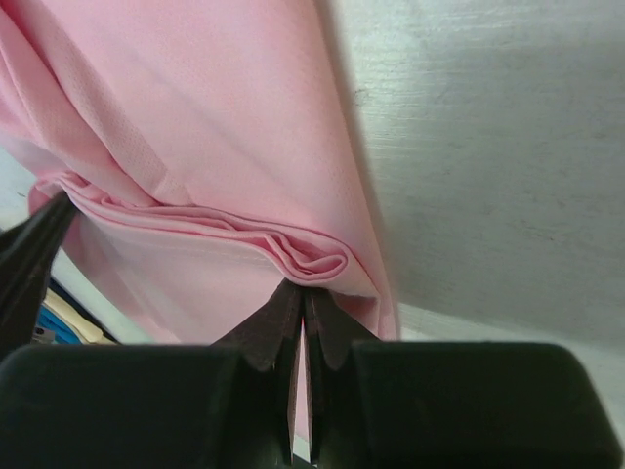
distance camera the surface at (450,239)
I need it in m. 0.104 m
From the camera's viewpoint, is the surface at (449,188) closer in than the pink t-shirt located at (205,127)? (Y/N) Y
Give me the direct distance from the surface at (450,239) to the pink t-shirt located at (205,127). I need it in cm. 8.2 cm
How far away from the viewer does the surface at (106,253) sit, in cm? 23.1 cm
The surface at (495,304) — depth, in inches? 4.4 in
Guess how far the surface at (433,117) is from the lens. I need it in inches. 3.3 in
